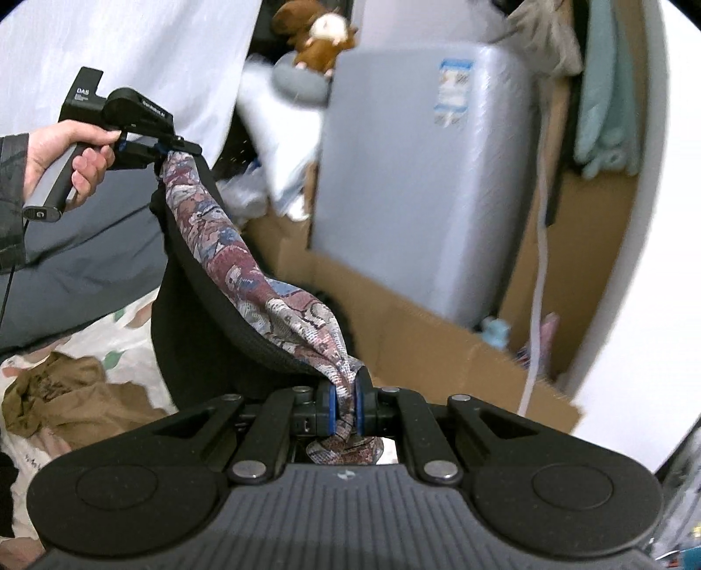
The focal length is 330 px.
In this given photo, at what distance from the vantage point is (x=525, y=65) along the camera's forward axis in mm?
498

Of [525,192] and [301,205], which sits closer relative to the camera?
[525,192]

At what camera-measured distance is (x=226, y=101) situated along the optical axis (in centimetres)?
79.8

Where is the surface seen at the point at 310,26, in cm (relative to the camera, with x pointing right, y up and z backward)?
(-11.7, 82.6, -74.3)

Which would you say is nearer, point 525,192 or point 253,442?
point 253,442

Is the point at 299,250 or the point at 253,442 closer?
the point at 253,442

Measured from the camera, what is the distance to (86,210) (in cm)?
60.9

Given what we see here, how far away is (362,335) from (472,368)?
307 mm

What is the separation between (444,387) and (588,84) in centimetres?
70.5

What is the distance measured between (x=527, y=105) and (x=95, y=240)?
3.554 ft

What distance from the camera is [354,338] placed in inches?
31.84

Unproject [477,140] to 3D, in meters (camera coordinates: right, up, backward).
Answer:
(0.232, 0.282, -0.510)

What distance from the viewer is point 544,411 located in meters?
0.443

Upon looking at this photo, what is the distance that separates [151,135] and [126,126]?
0.035 meters

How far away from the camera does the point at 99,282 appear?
67.2cm

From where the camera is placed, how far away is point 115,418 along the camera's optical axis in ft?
1.432

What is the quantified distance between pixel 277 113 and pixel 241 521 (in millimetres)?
935

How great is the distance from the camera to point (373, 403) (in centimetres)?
9.8

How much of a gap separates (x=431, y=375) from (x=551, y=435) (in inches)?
23.87

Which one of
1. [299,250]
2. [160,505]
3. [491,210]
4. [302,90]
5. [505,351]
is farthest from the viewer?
[299,250]

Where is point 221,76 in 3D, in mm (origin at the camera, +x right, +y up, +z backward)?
(-378, 650, -751)

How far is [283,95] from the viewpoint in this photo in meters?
0.768

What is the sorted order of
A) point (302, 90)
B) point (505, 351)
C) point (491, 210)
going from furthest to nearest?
point (302, 90) → point (491, 210) → point (505, 351)
